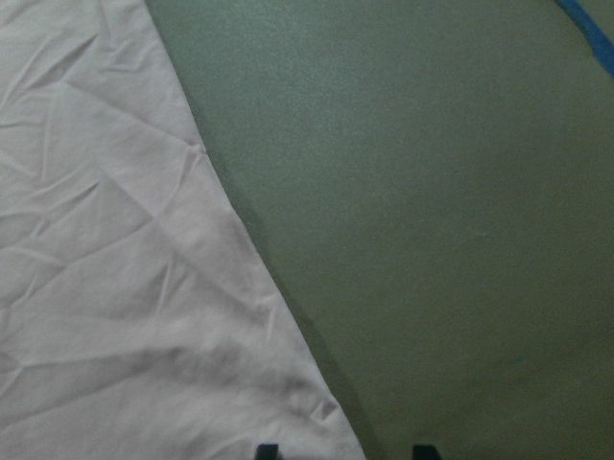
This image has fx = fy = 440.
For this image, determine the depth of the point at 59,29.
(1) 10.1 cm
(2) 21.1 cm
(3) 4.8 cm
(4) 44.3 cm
2
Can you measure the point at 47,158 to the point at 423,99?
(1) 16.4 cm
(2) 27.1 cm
1
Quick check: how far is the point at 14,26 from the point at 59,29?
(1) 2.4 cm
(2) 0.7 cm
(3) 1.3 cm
1
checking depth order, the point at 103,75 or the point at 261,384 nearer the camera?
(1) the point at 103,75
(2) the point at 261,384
2
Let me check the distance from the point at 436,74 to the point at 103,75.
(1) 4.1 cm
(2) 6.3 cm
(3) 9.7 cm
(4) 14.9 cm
4
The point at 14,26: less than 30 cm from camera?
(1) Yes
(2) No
1
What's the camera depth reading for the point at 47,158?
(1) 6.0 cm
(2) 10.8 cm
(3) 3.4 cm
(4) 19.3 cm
4
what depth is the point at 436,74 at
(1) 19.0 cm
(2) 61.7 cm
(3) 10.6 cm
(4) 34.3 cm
1
